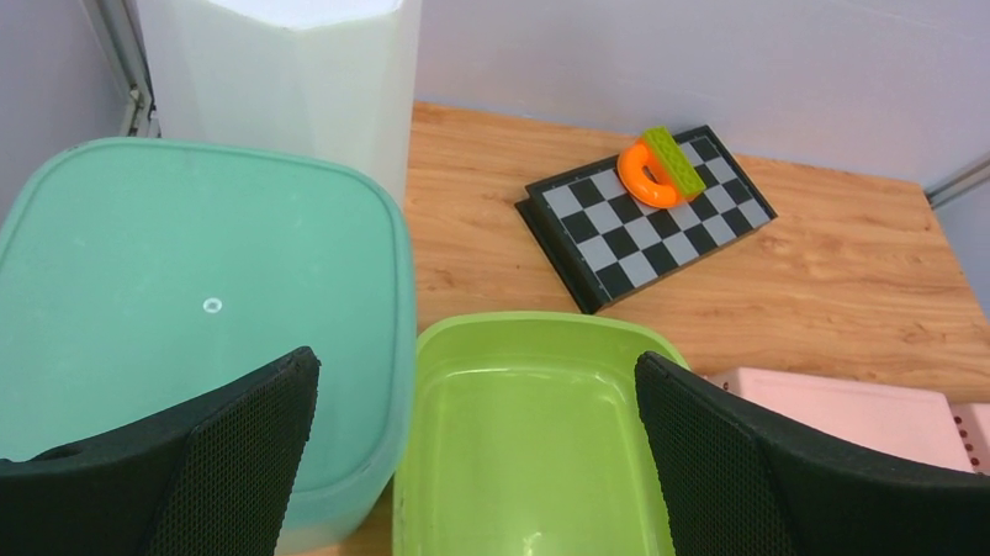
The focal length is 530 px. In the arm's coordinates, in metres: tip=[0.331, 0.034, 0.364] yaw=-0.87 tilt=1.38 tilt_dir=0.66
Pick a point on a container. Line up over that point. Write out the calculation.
Container: at (189, 258)
Spot straight below the gripper: (372, 506)
Offset right in the image ≈ -0.109 m
Offset up in the image ≈ 0.067 m
Image right, in the arm's axes = (cos(yaw), sin(yaw)) = (cos(-0.87), sin(-0.87)) = (0.645, -0.764)
Image up, in the arm's axes = (-sin(yaw), cos(yaw)) = (0.764, 0.645)
Move = offset right · image right + offset up · image up = -0.109 · (0.645, -0.764) + 0.067 · (0.764, 0.645) = (-0.019, 0.126) m
Goal = tip + move = (0.331, 0.034) + (-0.019, 0.126) = (0.312, 0.160) m
Length of the move = √((-0.019)² + 0.126²) = 0.127 m
Lined up before the move (within 0.02 m)? 0.127 ≥ 0.02, so no
